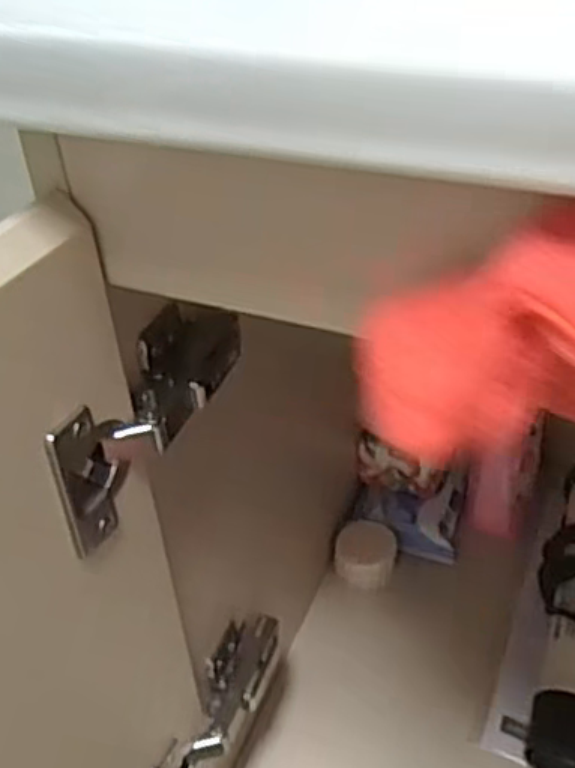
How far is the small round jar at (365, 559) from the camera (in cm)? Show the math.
Edge pixels: (364, 519), (364, 591)
True span ≈ 5.1 cm
Apparent span = 591 - 519 = 72 px
Focal length ≈ 870 px
Depth = focal length * true span / apparent span = 870 * 5.1 / 72 = 61.6 cm
